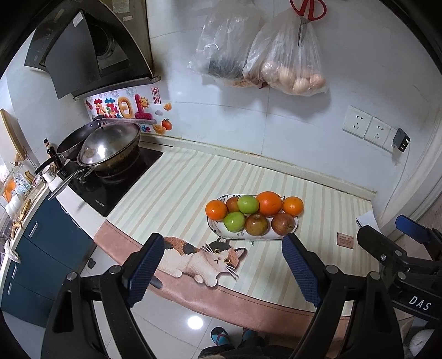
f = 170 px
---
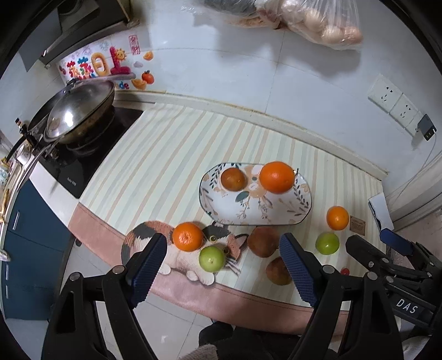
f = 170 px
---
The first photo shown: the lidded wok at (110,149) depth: 0.530 m.
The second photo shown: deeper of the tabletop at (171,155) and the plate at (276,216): The tabletop.
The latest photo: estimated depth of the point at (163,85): 0.517 m.
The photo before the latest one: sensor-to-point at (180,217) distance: 0.532 m.
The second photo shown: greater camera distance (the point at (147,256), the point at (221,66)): The point at (221,66).
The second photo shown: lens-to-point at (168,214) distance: 0.388 m.
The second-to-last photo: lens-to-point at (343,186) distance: 0.569 m.
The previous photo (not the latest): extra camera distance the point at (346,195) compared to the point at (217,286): 0.183 m.
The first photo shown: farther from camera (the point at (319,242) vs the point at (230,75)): The point at (319,242).
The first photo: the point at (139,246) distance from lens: 0.459 m.
